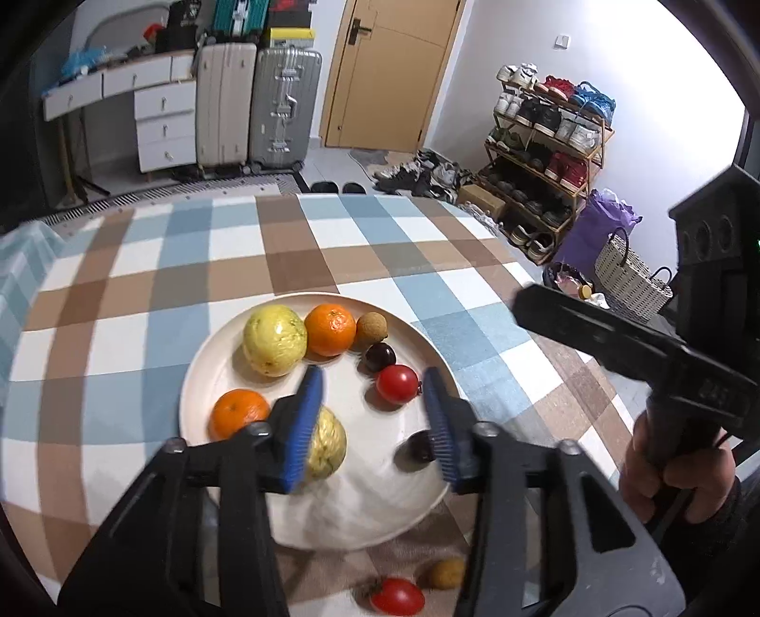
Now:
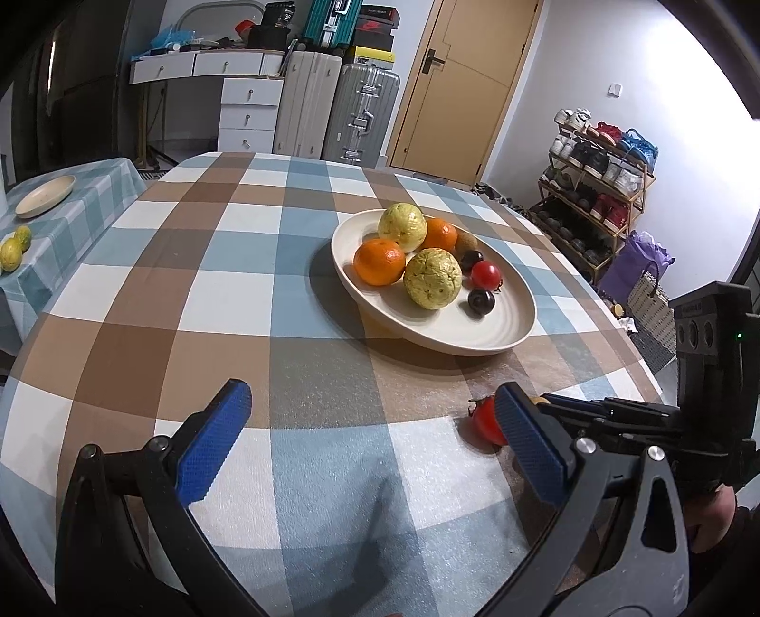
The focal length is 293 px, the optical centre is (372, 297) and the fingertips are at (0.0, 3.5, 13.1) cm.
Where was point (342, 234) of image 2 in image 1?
[204, 365]
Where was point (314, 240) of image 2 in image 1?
[181, 371]
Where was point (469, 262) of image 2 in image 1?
[376, 360]
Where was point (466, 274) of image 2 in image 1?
[372, 378]
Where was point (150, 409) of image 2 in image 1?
out of view
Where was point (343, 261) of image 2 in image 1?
[204, 418]
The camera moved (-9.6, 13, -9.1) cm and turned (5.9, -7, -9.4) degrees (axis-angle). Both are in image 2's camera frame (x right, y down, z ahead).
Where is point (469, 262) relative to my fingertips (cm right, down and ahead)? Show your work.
In image 1: (376, 360)
Lens distortion: small
Without the rotation = (376, 360) rotated by (-5.9, 7, 9.4) degrees = (399, 396)
Shift in y = 396 - 262 = 134 px
Pixels from centre = 396 - 297 = 99 px
Depth = (focal length * move down - pixels from centre * move ahead) / shift = (293 * 13 - 99 * (-9.1)) / 134 = (3809 - (-900.9)) / 134 = 4709.9 / 134 = 35.1 cm
Right of the camera ~ 12.1 cm
Down from the camera ~ -4.4 cm
From the fingertips = (right, down, depth) - fingertips = (12.1, -4.4, 35.1) - (0.0, 3.5, 13.1) = (12.1, -7.9, 22.0) cm
Between the fingers? no
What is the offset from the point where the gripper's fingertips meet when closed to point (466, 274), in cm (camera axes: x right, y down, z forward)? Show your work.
In image 1: (372, 378)
Lens distortion: small
Without the rotation = (372, 378) rotated by (-5.9, 7, 9.4) degrees = (392, 414)
Shift in y = 414 - 274 = 140 px
Pixels from centre = 414 - 297 = 117 px
Depth = (focal length * move down - pixels from centre * move ahead) / shift = (293 * 13 - 117 * (-9.1)) / 140 = (3809 - (-1064.7)) / 140 = 4873.7 / 140 = 34.8 cm
Right of the camera ~ 11.6 cm
Down from the camera ~ -2.8 cm
From the fingertips = (right, down, depth) - fingertips = (11.6, -2.8, 34.8) - (0.0, 3.5, 13.1) = (11.6, -6.3, 21.7) cm
Between the fingers? no
